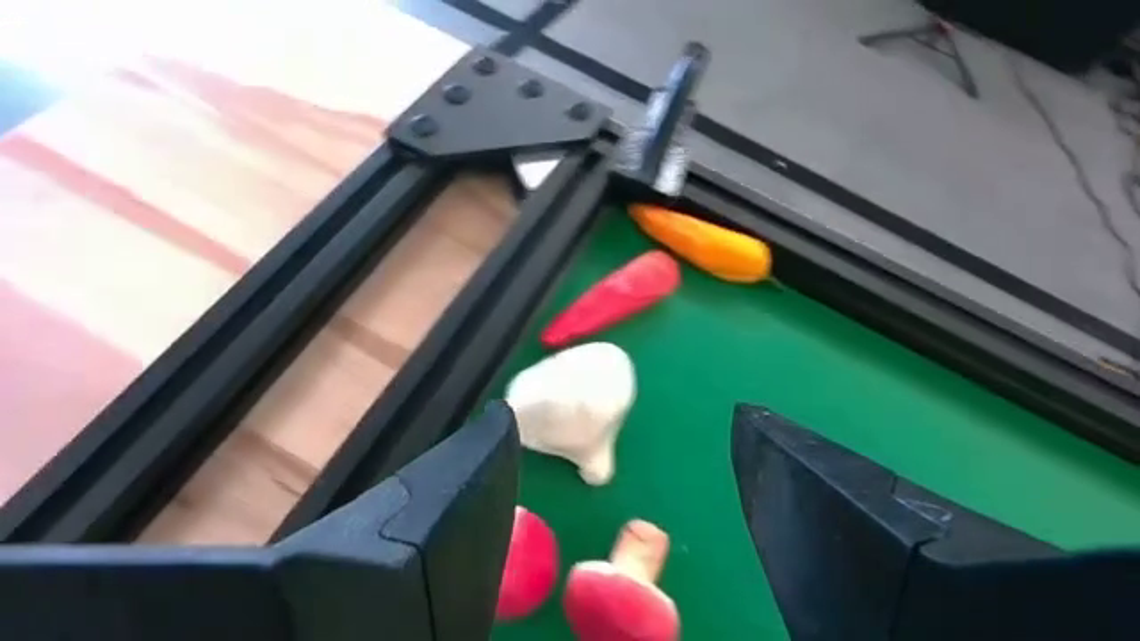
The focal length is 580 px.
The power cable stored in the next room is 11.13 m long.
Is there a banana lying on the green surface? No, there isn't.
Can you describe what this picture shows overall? Two dark gripper fingers reach over a green surface bordered by black metal rails. On the surface are several colourful items that look like toy vegetables, including orange and red pepper shapes, a white garlic-like bulb and a red-capped mushroom shape. Pale wood is visible on the left, and there is a grey floor in the background.
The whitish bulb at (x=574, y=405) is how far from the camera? 161 mm
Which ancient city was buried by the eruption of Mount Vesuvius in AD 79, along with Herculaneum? Pompeii
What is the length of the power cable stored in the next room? 11.13 m
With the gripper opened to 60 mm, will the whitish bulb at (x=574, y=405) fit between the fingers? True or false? true
